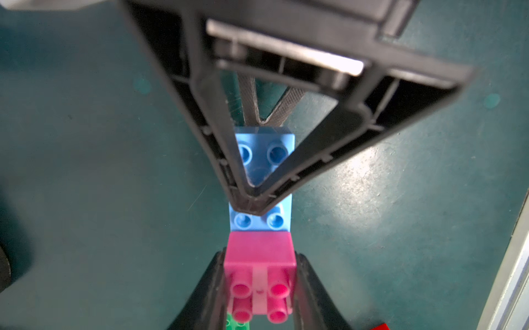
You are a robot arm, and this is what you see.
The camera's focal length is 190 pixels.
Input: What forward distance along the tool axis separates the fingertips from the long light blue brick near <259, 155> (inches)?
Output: About 0.7 inches along the axis.
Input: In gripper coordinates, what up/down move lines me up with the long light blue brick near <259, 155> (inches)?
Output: You'd move 2.0 inches up.
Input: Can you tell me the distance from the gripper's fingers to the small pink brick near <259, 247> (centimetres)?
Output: Looks like 1.6 centimetres.
